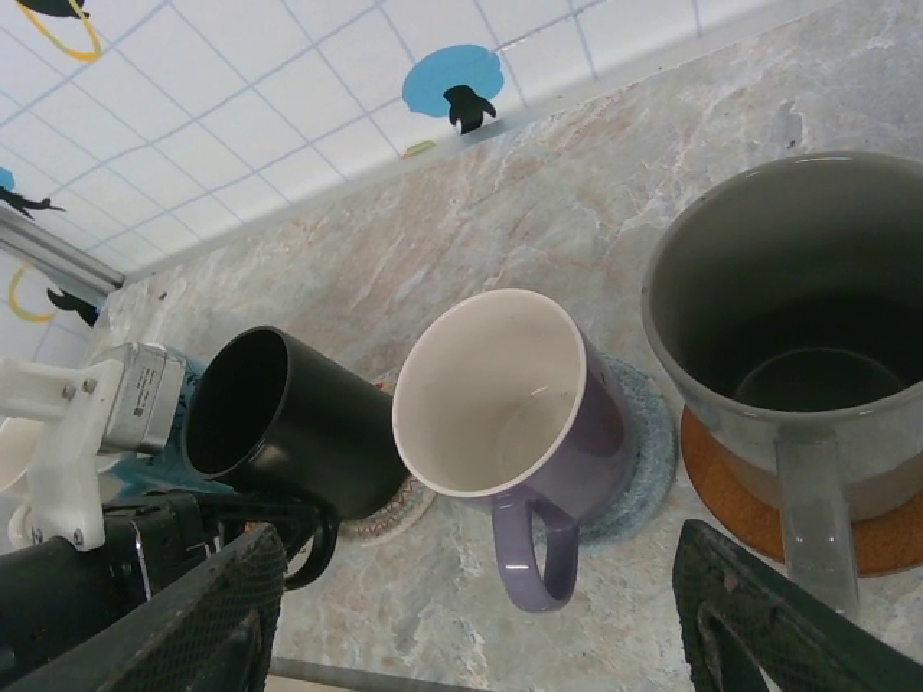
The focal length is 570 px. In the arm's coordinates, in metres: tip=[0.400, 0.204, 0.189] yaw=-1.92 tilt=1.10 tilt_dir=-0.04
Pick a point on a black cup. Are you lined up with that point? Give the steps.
Black cup: at (296, 433)
Going straight down, the gripper lands at: (705, 637)
Offset right in the picture ≈ -0.146 m
Offset up in the picture ≈ 0.084 m
Picture right, in the arm's axes = (cos(yaw), sin(yaw)) = (cos(-1.92), sin(-1.92)) = (-0.342, -0.940)
Picture up, in the arm's axes = (-sin(yaw), cos(yaw)) = (0.940, -0.342)
Move = offset right × picture right + offset up × picture up = -0.146 × (-0.342, -0.940) + 0.084 × (0.940, -0.342) = (0.129, 0.109) m
New position = tip + move = (0.400, 0.204) + (0.129, 0.109) = (0.529, 0.313) m
Length of the move = √(0.129² + 0.109²) = 0.169 m
Lined up (within 0.02 m)? 0.169 ≥ 0.02, so no
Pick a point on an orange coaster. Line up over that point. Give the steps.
Orange coaster: at (729, 498)
Going straight down, the gripper lands at: (705, 637)
Offset right in the picture ≈ 0.022 m
Offset up in the picture ≈ 0.050 m
Picture right, in the arm's axes = (cos(yaw), sin(yaw)) = (cos(-1.92), sin(-1.92)) = (-0.342, -0.940)
Picture up, in the arm's axes = (-sin(yaw), cos(yaw)) = (0.940, -0.342)
Move = offset right × picture right + offset up × picture up = 0.022 × (-0.342, -0.940) + 0.050 × (0.940, -0.342) = (0.039, -0.038) m
New position = tip + move = (0.400, 0.204) + (0.039, -0.038) = (0.439, 0.166) m
Length of the move = √(0.039² + (-0.038)²) = 0.054 m
Lined up already (within 0.02 m)? 0.054 ≥ 0.02, so no
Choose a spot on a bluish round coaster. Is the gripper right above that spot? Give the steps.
Bluish round coaster: at (652, 440)
Going straight down, the gripper lands at: (705, 637)
Offset right in the picture ≈ -0.004 m
Offset up in the picture ≈ 0.082 m
Picture right, in the arm's axes = (cos(yaw), sin(yaw)) = (cos(-1.92), sin(-1.92)) = (-0.342, -0.940)
Picture up, in the arm's axes = (-sin(yaw), cos(yaw)) = (0.940, -0.342)
Move = offset right × picture right + offset up × picture up = -0.004 × (-0.342, -0.940) + 0.082 × (0.940, -0.342) = (0.078, -0.024) m
New position = tip + move = (0.400, 0.204) + (0.078, -0.024) = (0.478, 0.180) m
Length of the move = √(0.078² + (-0.024)²) = 0.082 m
Lined up (within 0.02 m)? 0.082 ≥ 0.02, so no
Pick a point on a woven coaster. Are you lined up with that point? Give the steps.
Woven coaster: at (392, 512)
Going straight down, the gripper lands at: (705, 637)
Offset right in the picture ≈ -0.153 m
Offset up in the picture ≈ 0.070 m
Picture right, in the arm's axes = (cos(yaw), sin(yaw)) = (cos(-1.92), sin(-1.92)) = (-0.342, -0.940)
Picture up, in the arm's axes = (-sin(yaw), cos(yaw)) = (0.940, -0.342)
Move = offset right × picture right + offset up × picture up = -0.153 × (-0.342, -0.940) + 0.070 × (0.940, -0.342) = (0.118, 0.120) m
New position = tip + move = (0.400, 0.204) + (0.118, 0.120) = (0.518, 0.324) m
Length of the move = √(0.118² + 0.120²) = 0.168 m
Lined up (within 0.02 m)? 0.168 ≥ 0.02, so no
